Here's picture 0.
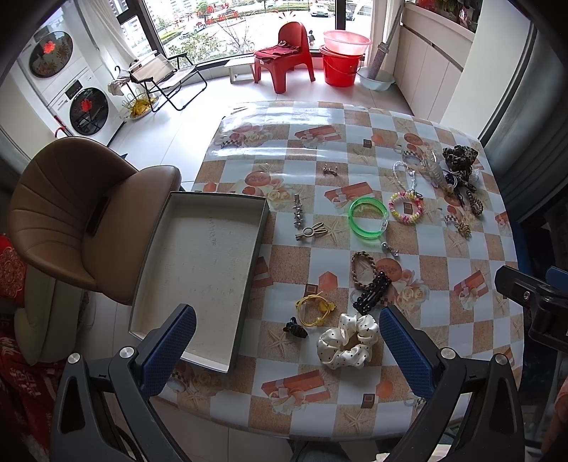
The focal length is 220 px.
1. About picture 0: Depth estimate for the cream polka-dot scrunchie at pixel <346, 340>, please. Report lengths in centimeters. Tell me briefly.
Around 29 centimetres.
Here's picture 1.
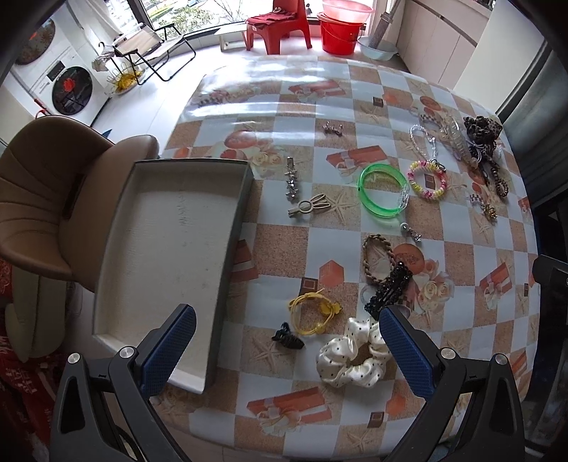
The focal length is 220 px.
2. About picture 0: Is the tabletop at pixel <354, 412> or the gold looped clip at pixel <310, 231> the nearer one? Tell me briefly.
That would be the tabletop.
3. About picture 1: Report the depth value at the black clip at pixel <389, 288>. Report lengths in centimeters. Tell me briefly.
Roughly 26 centimetres from the viewpoint.
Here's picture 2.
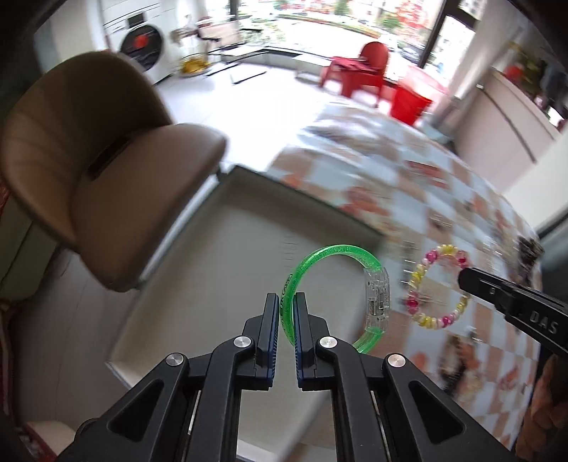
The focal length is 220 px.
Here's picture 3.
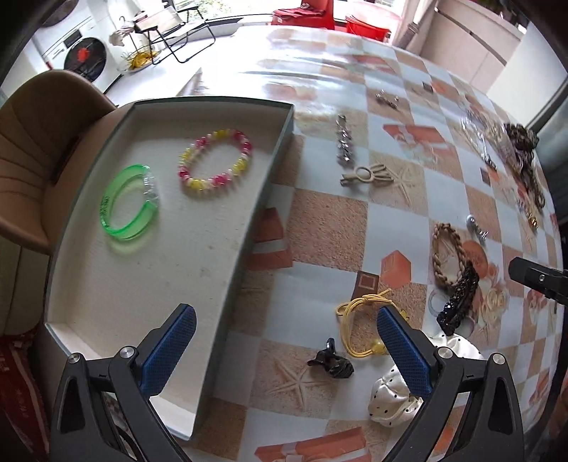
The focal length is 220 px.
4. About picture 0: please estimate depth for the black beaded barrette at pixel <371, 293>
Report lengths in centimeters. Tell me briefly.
The camera is 32 centimetres from the black beaded barrette at pixel <371, 293>.
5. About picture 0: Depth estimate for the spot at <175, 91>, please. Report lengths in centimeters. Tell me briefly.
The spot at <175, 91> sits about 166 centimetres away.
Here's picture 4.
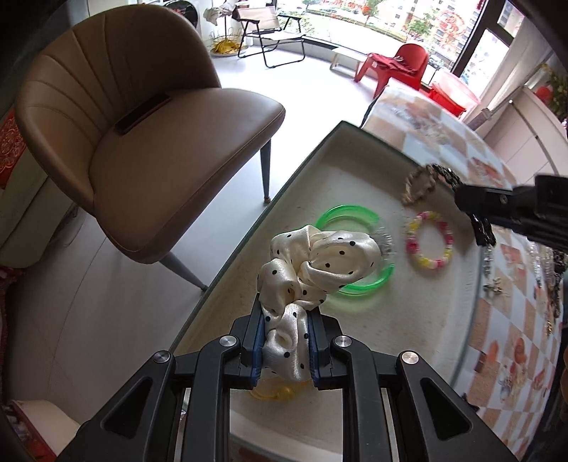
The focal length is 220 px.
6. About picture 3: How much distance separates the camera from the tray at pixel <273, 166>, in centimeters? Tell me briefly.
Looks like 17 centimetres.
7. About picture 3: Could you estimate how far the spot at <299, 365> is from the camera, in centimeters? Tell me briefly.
The camera is 15 centimetres from the spot at <299, 365>.
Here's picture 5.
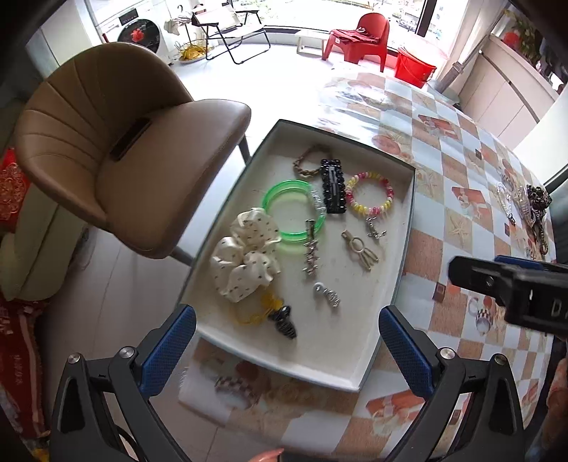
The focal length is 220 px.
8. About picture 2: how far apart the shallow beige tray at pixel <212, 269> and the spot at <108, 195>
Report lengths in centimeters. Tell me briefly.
I'd say 43 centimetres.
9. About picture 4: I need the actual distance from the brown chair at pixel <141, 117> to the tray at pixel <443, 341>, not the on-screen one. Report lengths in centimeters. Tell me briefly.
Around 71 centimetres.
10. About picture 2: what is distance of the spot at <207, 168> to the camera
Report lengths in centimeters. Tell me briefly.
Maybe 46 centimetres.
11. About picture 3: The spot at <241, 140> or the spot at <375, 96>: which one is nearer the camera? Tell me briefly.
Pretty sure it's the spot at <241, 140>.
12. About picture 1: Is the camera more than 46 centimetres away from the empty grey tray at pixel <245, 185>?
no
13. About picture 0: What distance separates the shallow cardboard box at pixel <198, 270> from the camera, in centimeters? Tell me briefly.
Estimated at 36 centimetres.
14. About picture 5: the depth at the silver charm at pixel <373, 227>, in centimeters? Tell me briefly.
About 26 centimetres.
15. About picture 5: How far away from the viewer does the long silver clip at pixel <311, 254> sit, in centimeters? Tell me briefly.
About 24 centimetres.
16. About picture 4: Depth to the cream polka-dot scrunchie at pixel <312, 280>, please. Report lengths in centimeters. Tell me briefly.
Roughly 10 centimetres from the viewpoint.
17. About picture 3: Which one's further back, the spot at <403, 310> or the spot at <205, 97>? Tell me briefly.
the spot at <205, 97>
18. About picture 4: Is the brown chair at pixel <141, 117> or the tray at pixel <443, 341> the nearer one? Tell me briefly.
The tray sits closer.
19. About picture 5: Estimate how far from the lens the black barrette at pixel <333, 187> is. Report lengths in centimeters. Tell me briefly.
About 26 centimetres.
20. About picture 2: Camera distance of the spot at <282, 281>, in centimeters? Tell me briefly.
Maybe 21 centimetres.
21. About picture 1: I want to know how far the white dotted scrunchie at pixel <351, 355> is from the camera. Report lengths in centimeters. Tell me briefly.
I'd say 22 centimetres.
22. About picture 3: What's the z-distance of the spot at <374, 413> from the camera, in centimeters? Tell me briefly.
It's roughly 12 centimetres from the lens.
